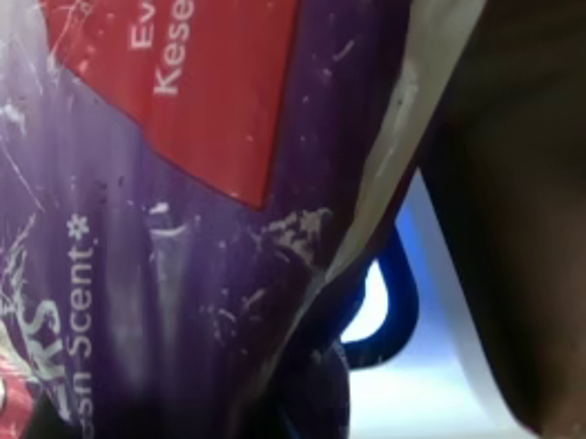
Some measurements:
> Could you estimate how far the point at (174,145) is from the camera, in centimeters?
Its depth is about 7.1 centimeters.
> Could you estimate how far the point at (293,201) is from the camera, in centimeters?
Its depth is about 7.1 centimeters.
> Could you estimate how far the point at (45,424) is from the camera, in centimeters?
Its depth is about 7.1 centimeters.
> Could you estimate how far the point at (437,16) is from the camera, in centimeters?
Its depth is about 8.1 centimeters.
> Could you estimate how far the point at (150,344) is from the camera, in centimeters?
Its depth is about 7.1 centimeters.
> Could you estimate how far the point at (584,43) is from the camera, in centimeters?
Its depth is about 22.5 centimeters.
